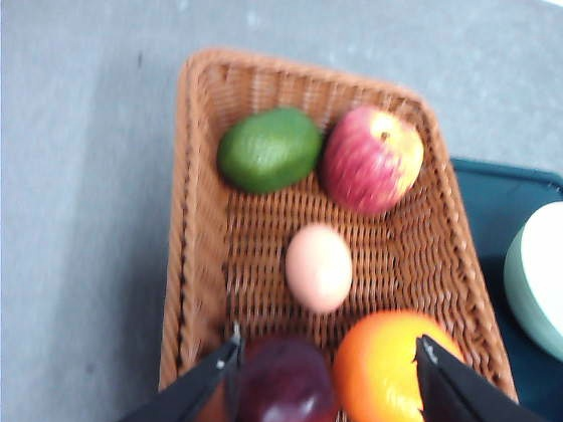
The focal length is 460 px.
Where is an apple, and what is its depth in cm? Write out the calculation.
Position in the image: (370, 158)
Edges: (344, 208), (395, 116)
Size in pixels = √((395 − 344)² + (208 − 116)²) = 105 px
True size ≈ 7.7 cm
Depth = focal length × true size ÷ size in pixels = 460 × 7.7 ÷ 105 = 33.7 cm
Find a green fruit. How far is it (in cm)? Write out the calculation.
Position in the image: (270, 150)
Edges: (221, 171), (319, 129)
Size in pixels = √((319 − 221)² + (171 − 129)²) = 107 px
True size ≈ 7.5 cm
Depth = focal length × true size ÷ size in pixels = 460 × 7.5 ÷ 107 = 32.2 cm
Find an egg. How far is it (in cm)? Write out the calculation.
Position in the image: (319, 268)
Edges: (319, 223), (319, 313)
Size in pixels = 313 − 223 = 90 px
True size ≈ 6.1 cm
Depth = focal length × true size ÷ size in pixels = 460 × 6.1 ÷ 90 = 31.2 cm
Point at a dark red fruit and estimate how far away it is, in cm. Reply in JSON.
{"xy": [287, 399], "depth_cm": 22.0}
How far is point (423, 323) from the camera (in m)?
0.271
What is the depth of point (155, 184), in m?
0.328
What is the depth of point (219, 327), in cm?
28.1
